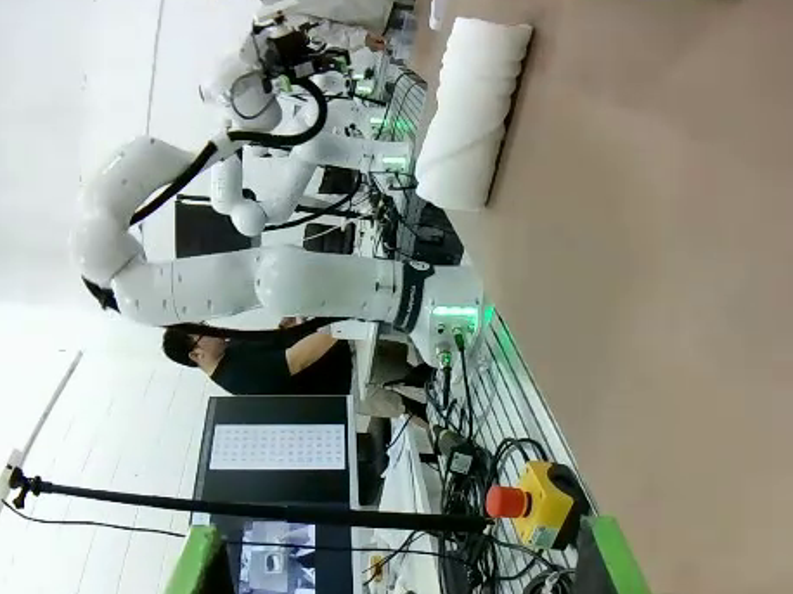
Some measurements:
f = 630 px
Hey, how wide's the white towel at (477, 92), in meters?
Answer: Roughly 0.078 meters
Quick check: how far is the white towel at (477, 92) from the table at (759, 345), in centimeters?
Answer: Roughly 44.5 centimeters
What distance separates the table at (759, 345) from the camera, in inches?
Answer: Roughly 10.3 inches
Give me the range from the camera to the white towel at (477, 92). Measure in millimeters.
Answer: Roughly 598 millimeters
